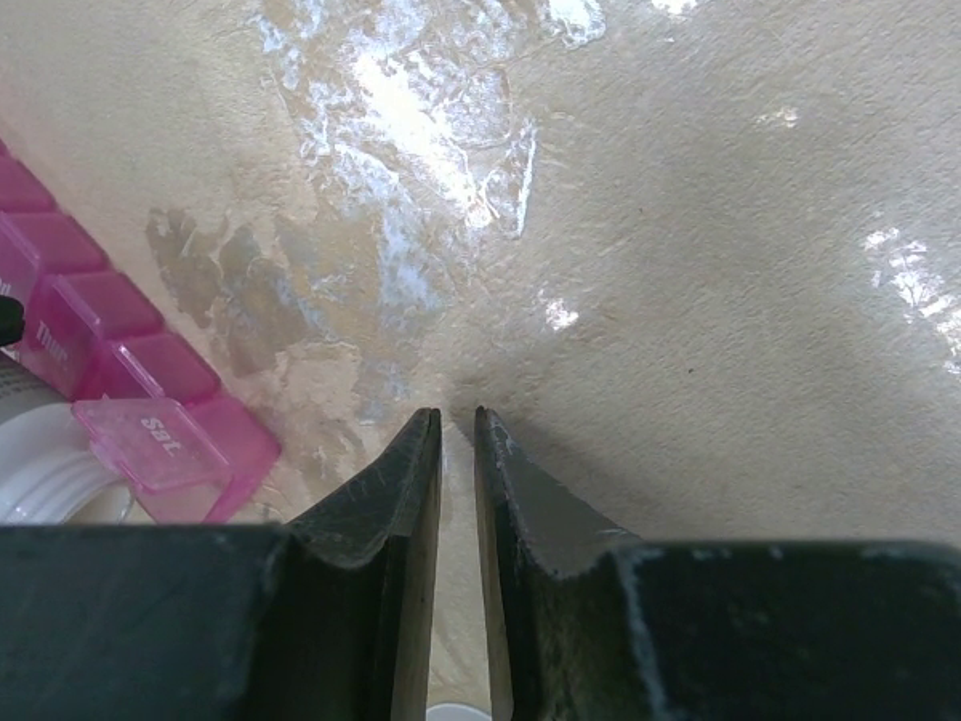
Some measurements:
Using the usual image convention with the origin at the top-left corner, which has a greater row index: the bottle seen at (16, 463) or the pink pill-organiser strip seen at (98, 340)? Return JSON.
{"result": "the bottle"}
To set a sponge in the same half of the image as the pink pill-organiser strip seen at (98, 340), should the robot put it in the left or right half? Return JSON.
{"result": "left"}
